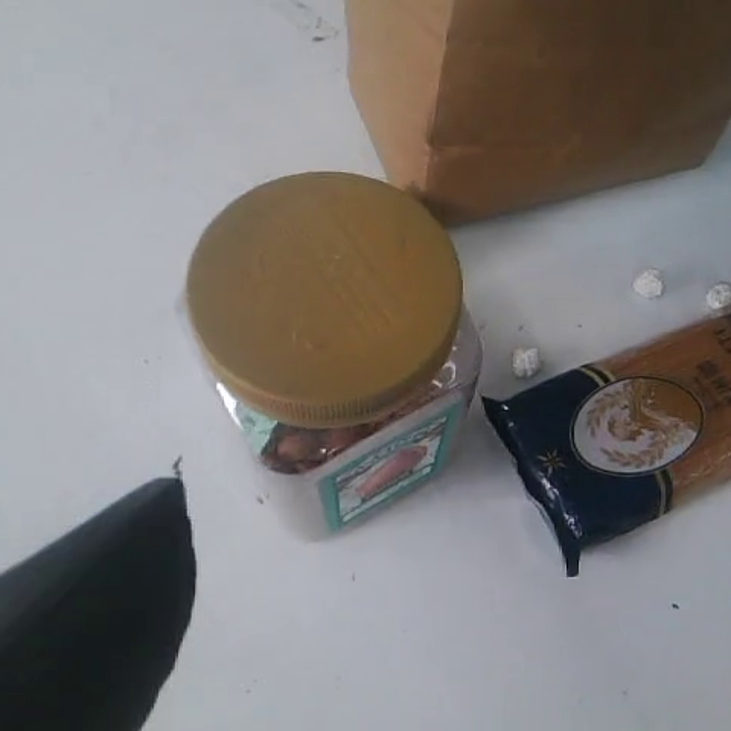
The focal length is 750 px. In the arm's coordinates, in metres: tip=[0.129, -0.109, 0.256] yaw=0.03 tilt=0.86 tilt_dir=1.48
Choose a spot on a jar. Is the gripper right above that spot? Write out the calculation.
Jar: at (328, 343)
Going straight down, the gripper lands at: (394, 668)
Gap right in the picture ≈ -0.034 m
Gap up in the picture ≈ 0.086 m
Picture right, in the arm's axes = (cos(yaw), sin(yaw)) = (cos(0.03), sin(0.03)) = (1.000, 0.030)
Picture up, in the arm's axes = (-sin(yaw), cos(yaw)) = (-0.030, 1.000)
Move = gap right × picture right + gap up × picture up = -0.034 × (1.000, 0.030) + 0.086 × (-0.030, 1.000) = (-0.037, 0.085) m
New position = tip + move = (0.129, -0.109) + (-0.037, 0.085) = (0.092, -0.024) m
Distance to move = √((-0.037)² + 0.085²) = 0.093 m
Lined up (within 0.02 m)? 0.093 ≥ 0.02, so no
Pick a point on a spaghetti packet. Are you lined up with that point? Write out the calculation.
Spaghetti packet: at (718, 402)
Going straight down, the gripper lands at: (394, 668)
Gap right in the picture ≈ 0.165 m
Gap up in the picture ≈ 0.130 m
Picture right, in the arm's axes = (cos(yaw), sin(yaw)) = (cos(0.03), sin(0.03)) = (1.000, 0.030)
Picture up, in the arm's axes = (-sin(yaw), cos(yaw)) = (-0.030, 1.000)
Move = gap right × picture right + gap up × picture up = 0.165 × (1.000, 0.030) + 0.130 × (-0.030, 1.000) = (0.161, 0.135) m
New position = tip + move = (0.129, -0.109) + (0.161, 0.135) = (0.290, 0.026) m
Distance to move = √(0.161² + 0.135²) = 0.210 m
Lined up (within 0.02 m)? 0.210 ≥ 0.02, so no
